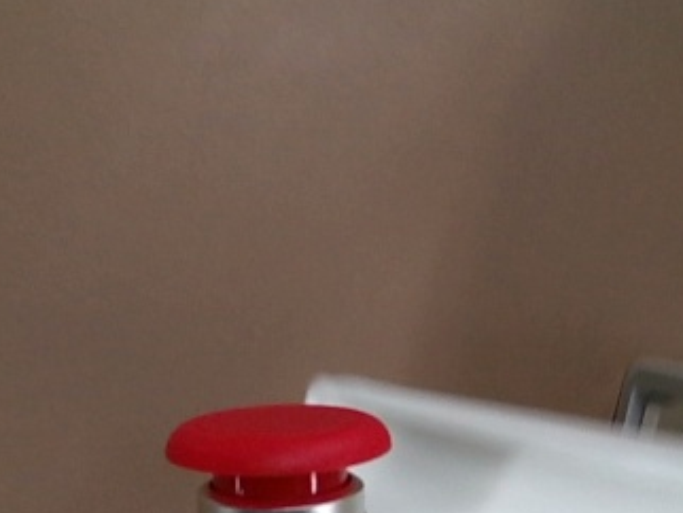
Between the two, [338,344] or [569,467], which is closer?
[569,467]

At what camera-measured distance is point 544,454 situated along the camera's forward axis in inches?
9.63

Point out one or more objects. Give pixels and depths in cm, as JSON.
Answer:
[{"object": "red button", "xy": [278, 441], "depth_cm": 13.5}]

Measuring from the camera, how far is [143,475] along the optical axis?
36.5cm

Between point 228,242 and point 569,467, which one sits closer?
point 569,467

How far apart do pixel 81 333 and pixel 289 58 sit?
0.493 feet

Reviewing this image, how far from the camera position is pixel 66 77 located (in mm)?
357

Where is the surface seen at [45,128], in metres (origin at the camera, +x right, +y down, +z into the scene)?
(-0.126, -0.054, 0.357)

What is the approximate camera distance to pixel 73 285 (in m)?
0.360

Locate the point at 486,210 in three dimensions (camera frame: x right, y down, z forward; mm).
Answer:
(65, -20, 375)

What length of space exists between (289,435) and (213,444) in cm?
1.3

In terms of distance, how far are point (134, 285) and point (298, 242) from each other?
0.074m

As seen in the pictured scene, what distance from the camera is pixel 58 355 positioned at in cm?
36.0

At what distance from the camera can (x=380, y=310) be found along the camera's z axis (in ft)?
1.221

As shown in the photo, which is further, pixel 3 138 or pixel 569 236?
pixel 569 236

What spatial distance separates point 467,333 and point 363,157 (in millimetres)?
92

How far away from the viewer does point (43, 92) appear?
0.357m

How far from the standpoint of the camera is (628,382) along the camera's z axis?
14.95 inches
